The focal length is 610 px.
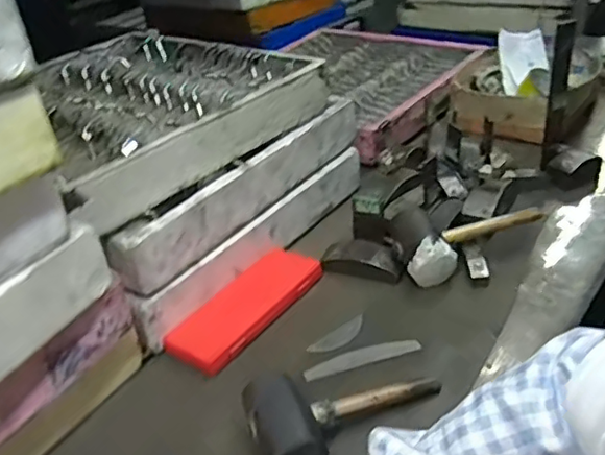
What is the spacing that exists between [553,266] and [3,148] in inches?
31.27

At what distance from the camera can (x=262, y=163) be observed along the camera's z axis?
94.0cm

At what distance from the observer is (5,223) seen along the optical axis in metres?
0.575

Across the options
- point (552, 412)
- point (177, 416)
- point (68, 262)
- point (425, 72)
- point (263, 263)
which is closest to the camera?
point (552, 412)

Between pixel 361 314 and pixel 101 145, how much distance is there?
0.458m

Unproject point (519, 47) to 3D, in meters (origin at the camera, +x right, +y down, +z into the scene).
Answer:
(0.532, -0.440, 1.484)

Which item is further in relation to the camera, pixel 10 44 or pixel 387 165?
pixel 387 165

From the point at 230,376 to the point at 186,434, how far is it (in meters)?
0.095

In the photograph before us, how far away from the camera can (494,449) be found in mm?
437

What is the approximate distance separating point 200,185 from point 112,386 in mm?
313

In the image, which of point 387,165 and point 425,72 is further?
point 425,72

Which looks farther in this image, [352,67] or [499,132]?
[352,67]

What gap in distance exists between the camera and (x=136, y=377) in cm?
83.1

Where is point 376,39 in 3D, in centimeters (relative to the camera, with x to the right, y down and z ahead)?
(21.4, -54.8, 176.4)

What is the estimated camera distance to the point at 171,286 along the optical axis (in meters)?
0.839

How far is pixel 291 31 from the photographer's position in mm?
2224

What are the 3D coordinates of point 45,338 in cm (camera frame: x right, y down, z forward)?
(-27.3, 11.8, 64.4)

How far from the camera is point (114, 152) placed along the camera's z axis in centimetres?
86.5

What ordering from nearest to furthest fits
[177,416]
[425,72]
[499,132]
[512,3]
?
[177,416], [499,132], [425,72], [512,3]

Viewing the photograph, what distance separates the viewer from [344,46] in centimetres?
178.6

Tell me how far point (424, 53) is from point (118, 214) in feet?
3.710

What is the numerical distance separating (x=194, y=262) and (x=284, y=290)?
0.142m

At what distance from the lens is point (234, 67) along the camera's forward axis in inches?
46.09
